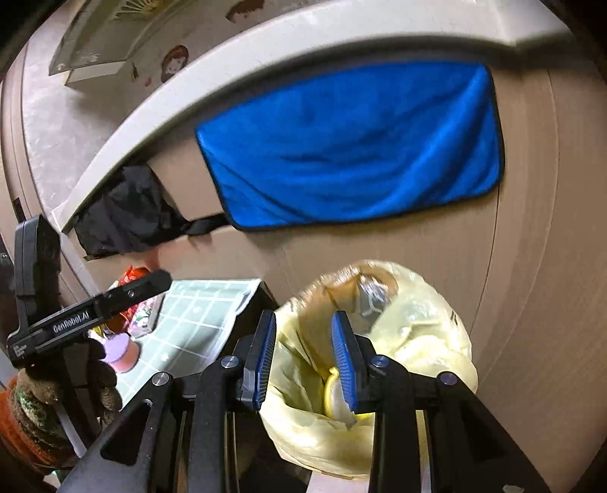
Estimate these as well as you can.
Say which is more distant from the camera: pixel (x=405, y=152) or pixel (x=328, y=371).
pixel (x=328, y=371)
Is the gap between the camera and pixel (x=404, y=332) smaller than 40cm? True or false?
true
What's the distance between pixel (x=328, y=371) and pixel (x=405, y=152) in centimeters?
27.9cm
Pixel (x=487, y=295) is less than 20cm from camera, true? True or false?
false
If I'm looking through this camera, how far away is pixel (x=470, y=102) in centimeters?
15.1cm
